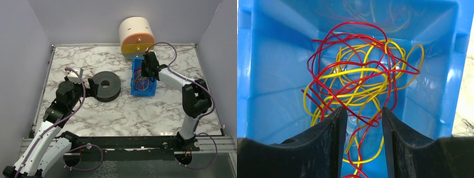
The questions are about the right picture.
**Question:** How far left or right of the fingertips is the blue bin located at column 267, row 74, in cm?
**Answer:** 7.4 centimeters to the left to line up with the blue bin located at column 267, row 74.

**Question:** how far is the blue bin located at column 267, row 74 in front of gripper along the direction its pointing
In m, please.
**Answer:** Close to 0.008 meters.

